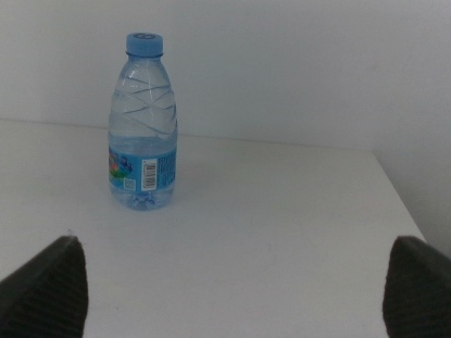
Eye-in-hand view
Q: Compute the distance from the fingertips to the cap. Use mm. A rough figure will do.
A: Approx. 333 mm
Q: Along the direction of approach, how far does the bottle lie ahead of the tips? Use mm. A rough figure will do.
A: Approx. 323 mm
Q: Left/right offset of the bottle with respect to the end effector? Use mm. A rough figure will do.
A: Left 68 mm
